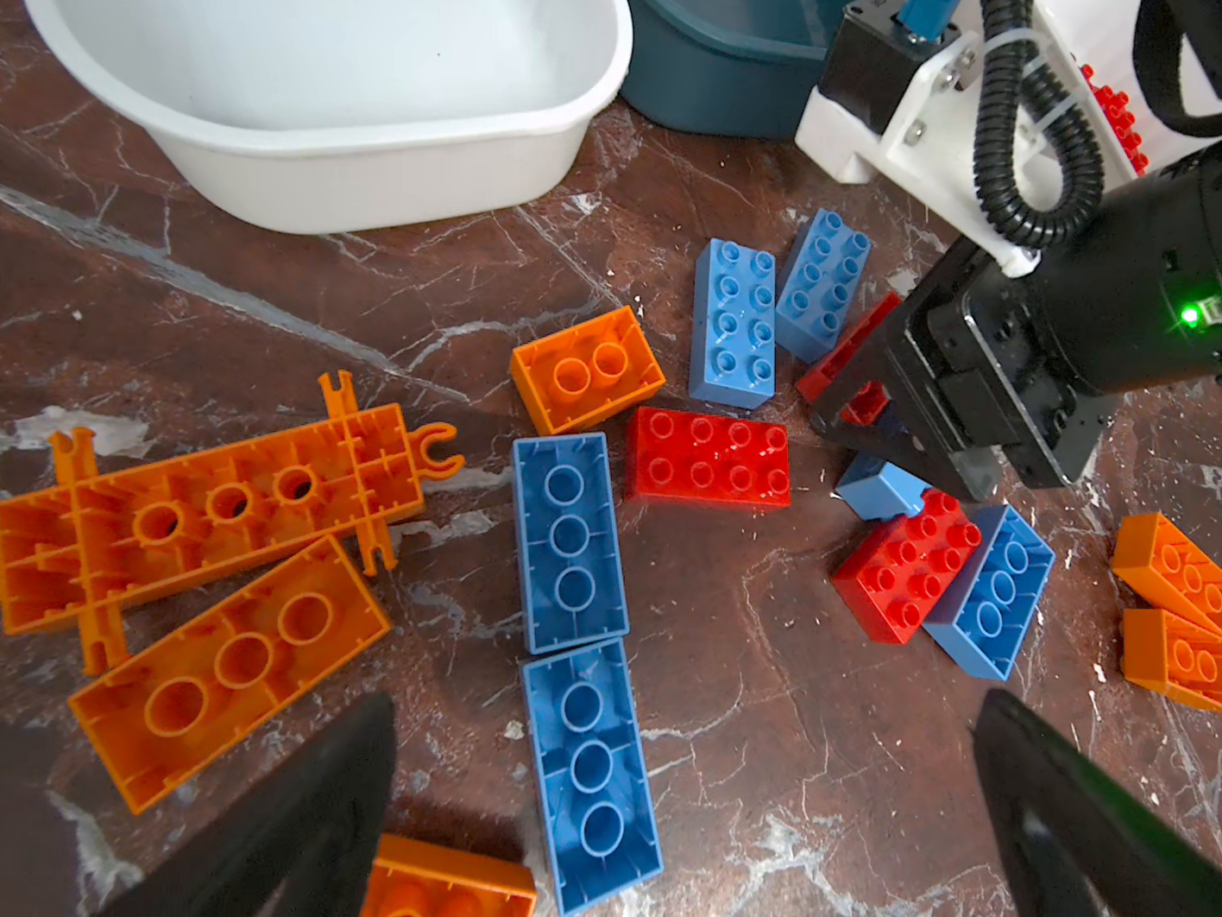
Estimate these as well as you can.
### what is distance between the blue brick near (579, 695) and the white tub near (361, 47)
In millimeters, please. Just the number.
250

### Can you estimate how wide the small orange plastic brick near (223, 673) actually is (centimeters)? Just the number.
3.1

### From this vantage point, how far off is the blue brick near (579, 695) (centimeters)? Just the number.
18.5

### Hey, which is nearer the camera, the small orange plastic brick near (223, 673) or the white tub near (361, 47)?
small orange plastic brick

